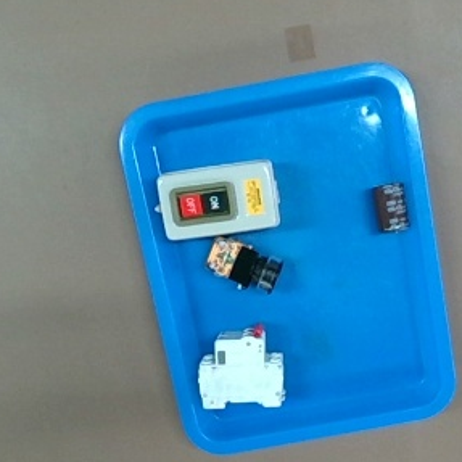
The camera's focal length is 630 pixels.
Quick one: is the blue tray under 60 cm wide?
yep
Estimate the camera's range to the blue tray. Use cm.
61 cm
